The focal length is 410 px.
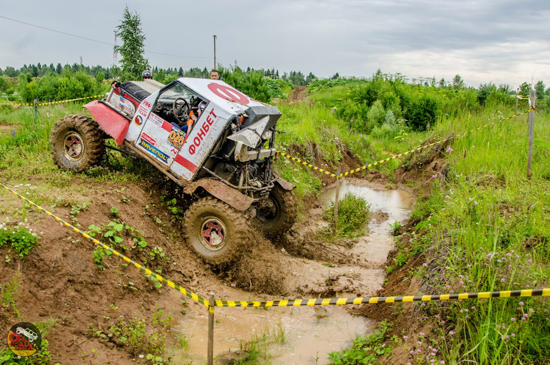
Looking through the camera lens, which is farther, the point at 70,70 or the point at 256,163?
the point at 70,70

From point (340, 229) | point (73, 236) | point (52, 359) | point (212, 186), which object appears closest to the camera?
point (52, 359)

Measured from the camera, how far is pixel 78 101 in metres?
15.6

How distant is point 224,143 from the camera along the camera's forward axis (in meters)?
6.64

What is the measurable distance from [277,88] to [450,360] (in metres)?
30.9

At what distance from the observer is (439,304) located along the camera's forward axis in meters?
4.12

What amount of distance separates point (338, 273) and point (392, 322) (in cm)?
196

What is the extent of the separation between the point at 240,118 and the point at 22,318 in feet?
13.0

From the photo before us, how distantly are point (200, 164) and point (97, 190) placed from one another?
5.82ft

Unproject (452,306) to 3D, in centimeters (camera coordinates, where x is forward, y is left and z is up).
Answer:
(390, -169, -118)

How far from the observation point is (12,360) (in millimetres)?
3598

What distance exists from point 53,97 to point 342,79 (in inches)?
1006

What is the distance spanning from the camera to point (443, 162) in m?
10.1

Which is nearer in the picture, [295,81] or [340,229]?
[340,229]

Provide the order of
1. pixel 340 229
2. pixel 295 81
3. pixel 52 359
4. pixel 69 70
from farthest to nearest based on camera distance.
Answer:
1. pixel 295 81
2. pixel 69 70
3. pixel 340 229
4. pixel 52 359

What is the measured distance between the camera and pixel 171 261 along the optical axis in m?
6.29

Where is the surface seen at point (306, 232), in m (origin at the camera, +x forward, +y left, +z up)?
(8.58, -0.66, -1.05)

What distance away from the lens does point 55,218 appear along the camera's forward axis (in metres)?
5.21

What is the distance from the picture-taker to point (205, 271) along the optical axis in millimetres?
6414

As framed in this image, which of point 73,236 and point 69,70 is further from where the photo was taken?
point 69,70

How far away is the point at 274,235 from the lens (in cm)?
783

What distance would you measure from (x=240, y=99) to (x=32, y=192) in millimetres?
3521

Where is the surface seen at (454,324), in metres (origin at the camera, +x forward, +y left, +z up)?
(3.78, -1.65, -1.30)
